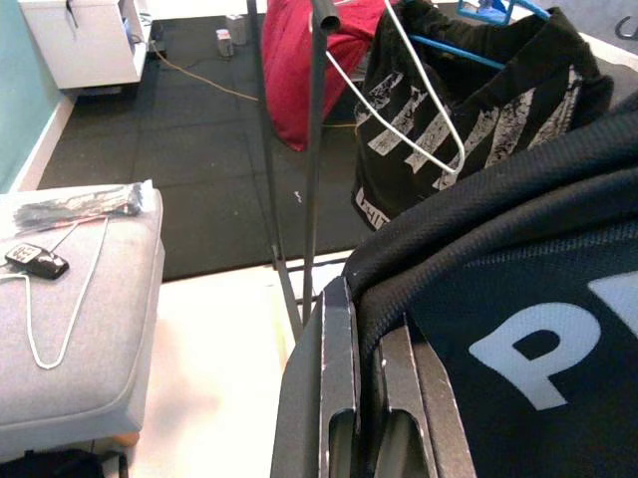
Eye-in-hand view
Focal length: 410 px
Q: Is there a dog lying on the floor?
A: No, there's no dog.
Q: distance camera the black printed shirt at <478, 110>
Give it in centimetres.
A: 51.0
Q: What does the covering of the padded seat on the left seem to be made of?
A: It seems to be made of woven fabric.
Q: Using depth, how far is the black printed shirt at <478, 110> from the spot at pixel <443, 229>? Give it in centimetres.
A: 49.0
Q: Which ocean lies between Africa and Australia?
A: The Indian Ocean lies between Africa and Australia.
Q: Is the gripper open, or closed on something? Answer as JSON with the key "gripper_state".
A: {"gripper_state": "closed on something"}
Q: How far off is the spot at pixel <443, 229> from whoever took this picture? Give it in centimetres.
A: 8.2
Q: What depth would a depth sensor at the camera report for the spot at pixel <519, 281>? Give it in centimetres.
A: 9.3
